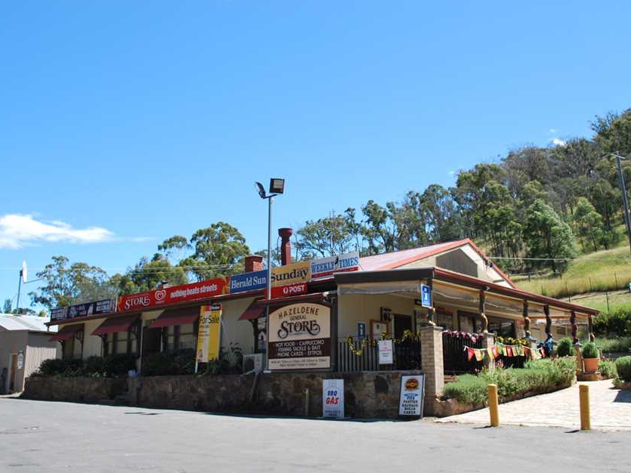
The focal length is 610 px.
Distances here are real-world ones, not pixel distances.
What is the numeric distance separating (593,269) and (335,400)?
48775 millimetres

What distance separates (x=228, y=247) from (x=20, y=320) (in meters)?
31.9

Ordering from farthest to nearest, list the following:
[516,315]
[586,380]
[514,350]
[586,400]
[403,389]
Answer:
1. [516,315]
2. [586,380]
3. [514,350]
4. [403,389]
5. [586,400]

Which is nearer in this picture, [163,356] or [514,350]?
[514,350]

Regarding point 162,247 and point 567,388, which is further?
point 162,247

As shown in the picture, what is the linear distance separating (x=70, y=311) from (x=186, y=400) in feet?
40.1

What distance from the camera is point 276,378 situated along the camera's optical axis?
18.1 meters

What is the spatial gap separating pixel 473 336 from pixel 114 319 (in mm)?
16807

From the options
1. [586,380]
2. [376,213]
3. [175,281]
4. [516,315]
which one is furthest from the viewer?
[376,213]

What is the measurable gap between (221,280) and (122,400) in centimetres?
620

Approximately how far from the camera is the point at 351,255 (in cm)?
1926

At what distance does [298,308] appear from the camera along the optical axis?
18357 millimetres

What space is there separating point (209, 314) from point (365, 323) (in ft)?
18.5

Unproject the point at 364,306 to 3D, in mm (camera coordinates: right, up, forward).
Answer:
(1553, -2211, 19220)

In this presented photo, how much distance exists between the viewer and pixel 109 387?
24.5 m

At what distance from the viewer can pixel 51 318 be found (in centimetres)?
3143

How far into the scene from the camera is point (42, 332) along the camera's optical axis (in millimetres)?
33509

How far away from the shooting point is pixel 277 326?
18875 millimetres

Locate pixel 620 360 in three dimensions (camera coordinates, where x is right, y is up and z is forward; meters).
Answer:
(9.34, -3.78, 18.55)

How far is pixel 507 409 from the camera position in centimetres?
1510

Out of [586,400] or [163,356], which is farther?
[163,356]

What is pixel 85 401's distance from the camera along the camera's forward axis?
25349 mm

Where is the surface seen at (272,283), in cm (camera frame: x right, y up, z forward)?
(-152, -166, 2143)
